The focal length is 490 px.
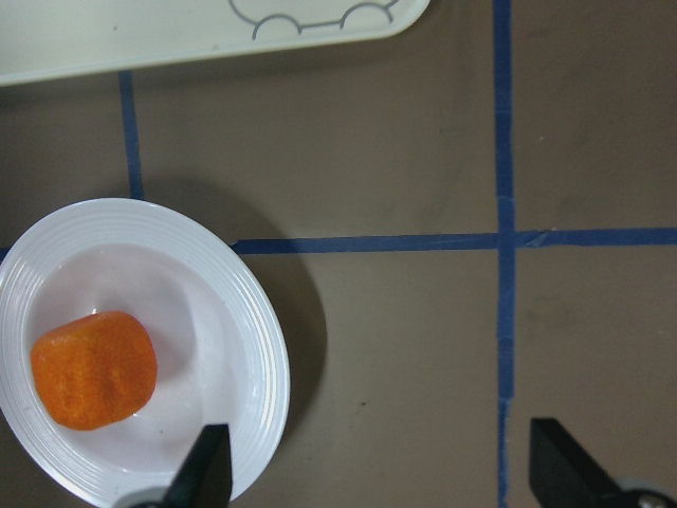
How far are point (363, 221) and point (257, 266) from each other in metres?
0.078

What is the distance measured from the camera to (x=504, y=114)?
28.8cm

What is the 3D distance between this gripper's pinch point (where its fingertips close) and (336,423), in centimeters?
18.9

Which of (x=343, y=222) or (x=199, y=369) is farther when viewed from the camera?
(x=199, y=369)

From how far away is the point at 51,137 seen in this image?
0.345 metres

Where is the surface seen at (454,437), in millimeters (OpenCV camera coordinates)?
(75, 121, 324)

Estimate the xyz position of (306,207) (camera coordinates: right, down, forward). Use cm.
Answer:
(-2.2, -3.0, 31.9)

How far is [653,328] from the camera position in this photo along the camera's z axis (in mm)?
291

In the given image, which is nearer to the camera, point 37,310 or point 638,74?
point 638,74

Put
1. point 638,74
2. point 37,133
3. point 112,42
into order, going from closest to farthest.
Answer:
point 638,74
point 112,42
point 37,133

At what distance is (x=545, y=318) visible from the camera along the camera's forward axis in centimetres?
30.1

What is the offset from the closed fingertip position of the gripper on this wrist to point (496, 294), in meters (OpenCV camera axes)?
(0.085, -0.032, 0.145)

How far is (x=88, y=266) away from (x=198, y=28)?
0.173m

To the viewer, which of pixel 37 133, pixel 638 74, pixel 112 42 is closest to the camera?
pixel 638 74

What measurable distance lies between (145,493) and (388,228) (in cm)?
25.2

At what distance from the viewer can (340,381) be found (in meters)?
0.333

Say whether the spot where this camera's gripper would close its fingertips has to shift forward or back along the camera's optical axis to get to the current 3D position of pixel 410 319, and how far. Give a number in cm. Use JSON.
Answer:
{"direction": "forward", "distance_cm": 15.7}

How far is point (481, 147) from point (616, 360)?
152mm

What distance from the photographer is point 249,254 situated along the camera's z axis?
332mm

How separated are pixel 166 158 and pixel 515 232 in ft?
0.759

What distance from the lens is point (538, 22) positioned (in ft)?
0.909

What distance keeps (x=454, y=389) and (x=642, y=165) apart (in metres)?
0.174

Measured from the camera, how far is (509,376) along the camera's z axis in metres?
0.311

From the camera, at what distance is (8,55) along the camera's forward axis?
338mm

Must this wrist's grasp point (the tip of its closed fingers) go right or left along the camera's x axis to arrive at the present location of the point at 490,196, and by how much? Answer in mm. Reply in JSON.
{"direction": "right", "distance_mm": 78}

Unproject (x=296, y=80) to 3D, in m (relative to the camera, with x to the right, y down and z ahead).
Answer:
(-0.027, -0.108, 0.307)

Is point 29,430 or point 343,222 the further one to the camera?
point 29,430
